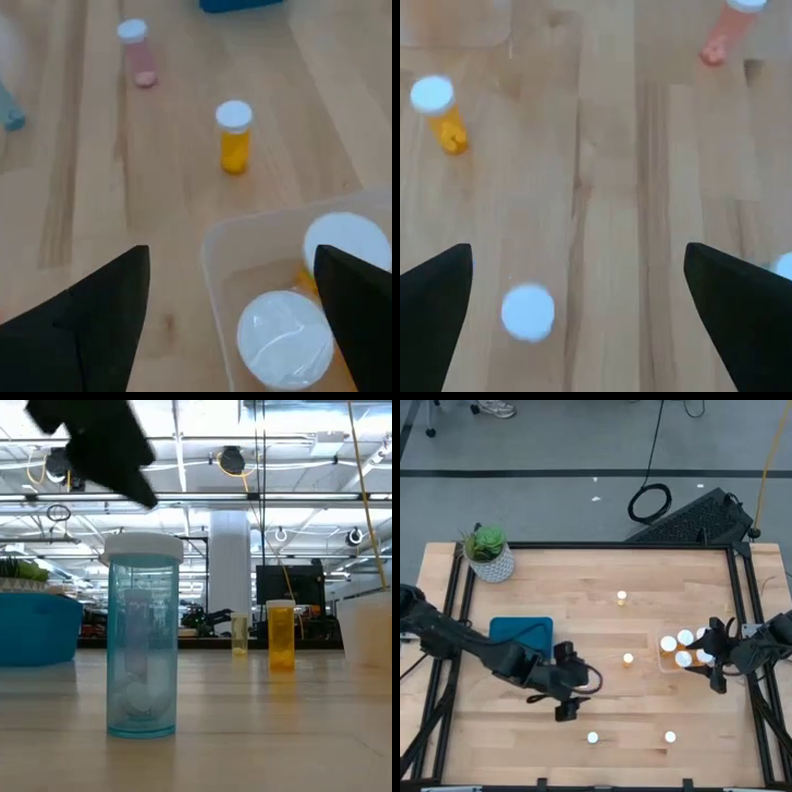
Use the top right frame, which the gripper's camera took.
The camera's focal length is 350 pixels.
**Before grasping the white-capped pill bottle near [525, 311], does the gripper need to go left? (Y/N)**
Y

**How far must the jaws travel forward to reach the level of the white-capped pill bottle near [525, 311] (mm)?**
44

